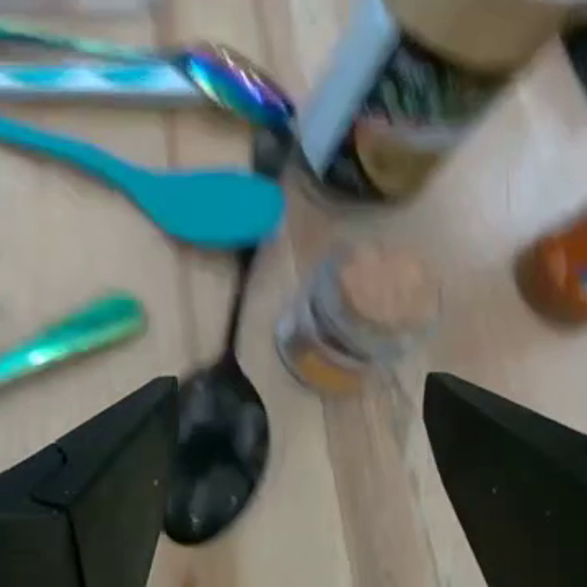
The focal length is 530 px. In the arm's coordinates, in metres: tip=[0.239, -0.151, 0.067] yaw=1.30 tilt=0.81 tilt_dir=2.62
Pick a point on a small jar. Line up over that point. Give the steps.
Small jar: pixel (356, 310)
Going straight down, the gripper lands at: (228, 442)
Error right in the picture ≈ 0.024 m
Error up in the picture ≈ 0.029 m
Picture right, in the arm's axes = (cos(yaw), sin(yaw)) = (cos(1.30), sin(1.30)) = (0.267, 0.964)
Picture up, in the arm's axes = (-sin(yaw), cos(yaw)) = (-0.964, 0.267)
Move = error right * picture right + error up * picture up = 0.024 * (0.267, 0.964) + 0.029 * (-0.964, 0.267) = (-0.022, 0.031) m
Goal = tip + move = (0.239, -0.151) + (-0.022, 0.031) = (0.217, -0.120) m
Distance to move = sqrt((-0.022)^2 + 0.031^2) = 0.038 m
Lined up already (within 0.02 m)? 0.038 >= 0.02, so no
